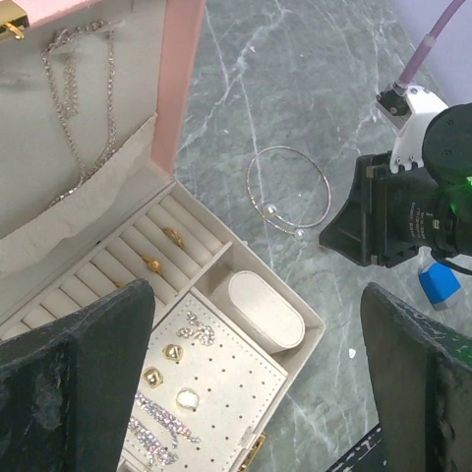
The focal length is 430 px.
The axial distance from the jaws to the white cushion near 265,310 is 7.8 cm.
